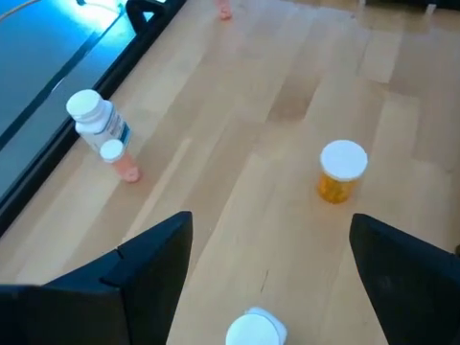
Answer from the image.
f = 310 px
Prompt: What are the components, in millimetres, of the vector that starts at the fingertips and ends at the small white bottle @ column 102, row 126? Use camera axes x right, y down, z forward.
Response: (-179, -78, 258)

